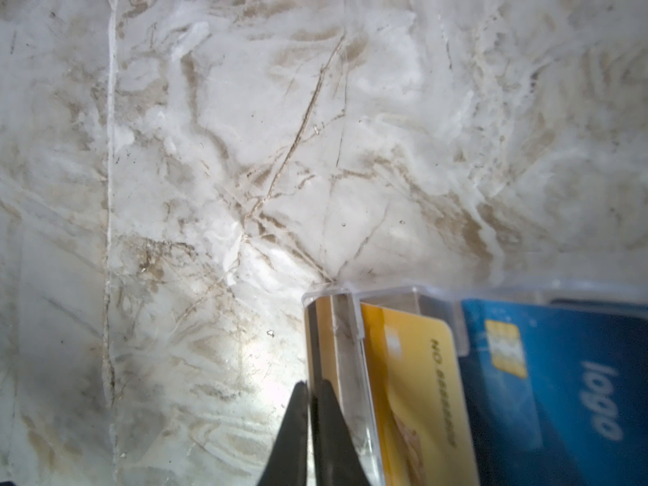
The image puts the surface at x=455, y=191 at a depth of 13.3 cm.
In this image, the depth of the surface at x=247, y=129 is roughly 15.6 cm.
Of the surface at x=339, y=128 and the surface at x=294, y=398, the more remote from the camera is the surface at x=339, y=128.
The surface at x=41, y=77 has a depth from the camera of 19.0 cm.
